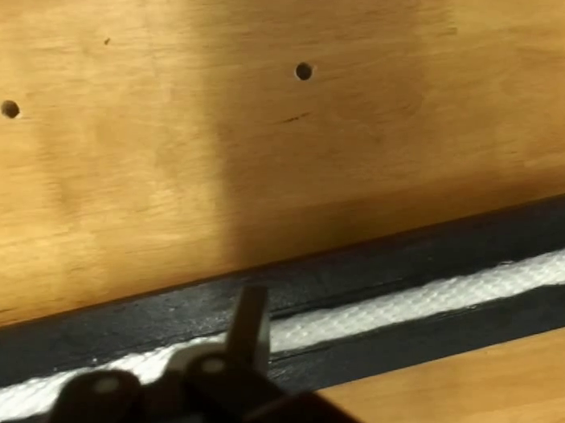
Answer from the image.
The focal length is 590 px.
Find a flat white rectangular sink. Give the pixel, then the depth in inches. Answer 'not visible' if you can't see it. not visible
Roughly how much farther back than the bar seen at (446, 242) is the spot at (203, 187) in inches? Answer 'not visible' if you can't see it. 2 inches.
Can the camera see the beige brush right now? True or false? False.
